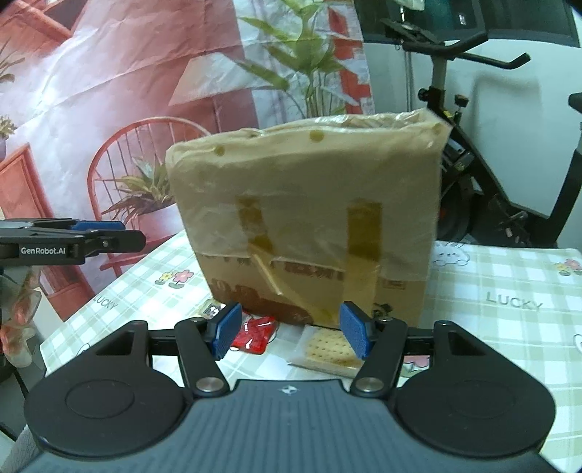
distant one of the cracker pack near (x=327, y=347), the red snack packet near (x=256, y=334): The red snack packet.
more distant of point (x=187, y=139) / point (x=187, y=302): Point (x=187, y=139).
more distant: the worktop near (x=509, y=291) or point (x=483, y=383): The worktop near (x=509, y=291).
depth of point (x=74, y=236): 142 mm.
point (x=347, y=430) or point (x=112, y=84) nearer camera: Point (x=347, y=430).
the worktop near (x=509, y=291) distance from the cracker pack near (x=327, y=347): 269 mm.
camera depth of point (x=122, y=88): 503 mm.
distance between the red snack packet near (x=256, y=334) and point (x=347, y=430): 287 mm.
